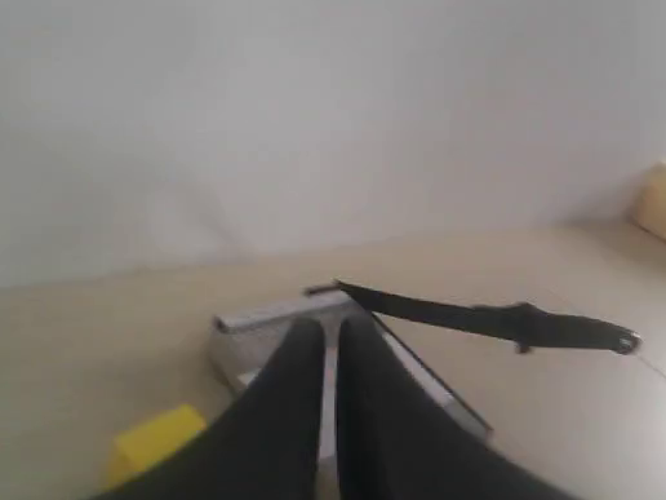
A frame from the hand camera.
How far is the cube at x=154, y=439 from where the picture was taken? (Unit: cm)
46.5 centimeters

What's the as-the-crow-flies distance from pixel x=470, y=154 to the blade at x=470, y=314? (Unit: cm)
40.6 centimeters

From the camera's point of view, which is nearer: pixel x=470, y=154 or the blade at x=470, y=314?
the blade at x=470, y=314

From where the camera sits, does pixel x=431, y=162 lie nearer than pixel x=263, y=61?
nope

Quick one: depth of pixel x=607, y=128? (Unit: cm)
110.2 centimeters

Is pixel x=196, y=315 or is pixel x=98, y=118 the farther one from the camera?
pixel x=196, y=315

